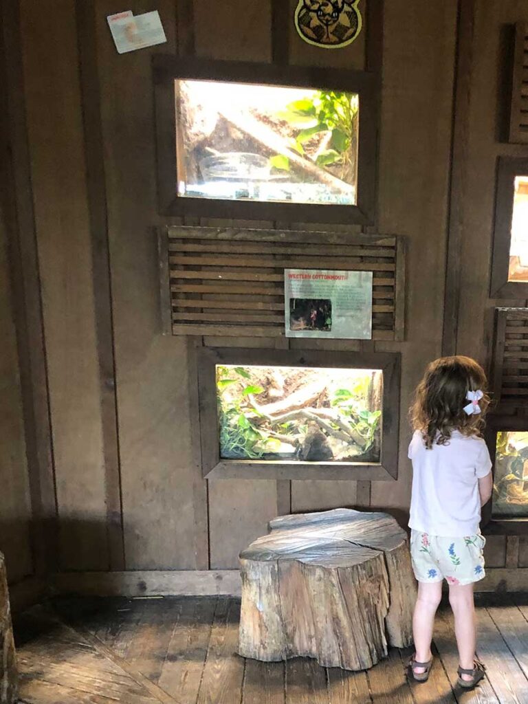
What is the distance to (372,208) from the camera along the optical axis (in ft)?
6.64

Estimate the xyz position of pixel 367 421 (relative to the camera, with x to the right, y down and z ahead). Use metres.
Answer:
(0.46, 0.31, 2.21)

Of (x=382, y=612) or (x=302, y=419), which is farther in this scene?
(x=302, y=419)

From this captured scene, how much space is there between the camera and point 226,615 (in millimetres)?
2150

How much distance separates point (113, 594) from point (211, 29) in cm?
241

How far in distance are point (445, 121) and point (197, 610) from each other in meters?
2.30

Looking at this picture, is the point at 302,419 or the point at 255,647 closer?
the point at 255,647

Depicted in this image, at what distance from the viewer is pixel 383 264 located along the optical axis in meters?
2.04

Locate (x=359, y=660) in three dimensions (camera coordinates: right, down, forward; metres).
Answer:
(0.35, 1.13, 1.83)

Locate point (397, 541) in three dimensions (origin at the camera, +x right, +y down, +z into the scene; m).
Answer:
(0.51, 0.73, 1.92)

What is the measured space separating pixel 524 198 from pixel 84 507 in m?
2.31

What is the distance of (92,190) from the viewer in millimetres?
2010

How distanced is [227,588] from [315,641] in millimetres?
560

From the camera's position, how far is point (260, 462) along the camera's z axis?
7.25 feet

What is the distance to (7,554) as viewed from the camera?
2.10m

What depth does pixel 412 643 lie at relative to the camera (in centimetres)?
196

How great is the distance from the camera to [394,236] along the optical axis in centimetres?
203

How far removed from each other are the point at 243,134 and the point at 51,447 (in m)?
1.56

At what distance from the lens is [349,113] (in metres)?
2.00

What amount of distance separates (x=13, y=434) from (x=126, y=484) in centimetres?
52
